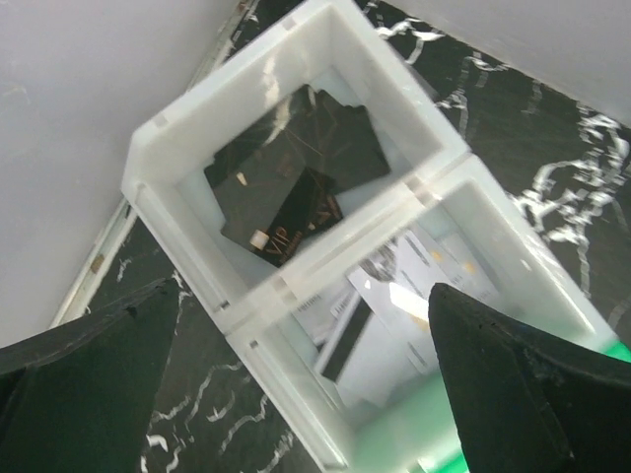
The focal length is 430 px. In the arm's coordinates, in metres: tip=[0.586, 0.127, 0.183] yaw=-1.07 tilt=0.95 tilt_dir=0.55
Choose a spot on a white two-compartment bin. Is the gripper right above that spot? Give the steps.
White two-compartment bin: pixel (435, 163)
Spot straight below the gripper: (311, 284)
Error right in the image ≈ 0.066 m
Error up in the image ≈ 0.065 m
Image right, in the arm's axes = (cos(yaw), sin(yaw)) = (cos(-1.07), sin(-1.07)) = (0.480, -0.877)
Image up, in the arm's axes = (-sin(yaw), cos(yaw)) = (0.877, 0.480)
Move = error right × image right + error up × image up = 0.066 × (0.480, -0.877) + 0.065 × (0.877, 0.480) = (0.089, -0.027) m
Goal = tip + move = (0.586, 0.127) + (0.089, -0.027) = (0.675, 0.100) m
Length of the move = √(0.089² + (-0.027)²) = 0.093 m
Lined up (within 0.02 m)? 0.093 ≥ 0.02, so no
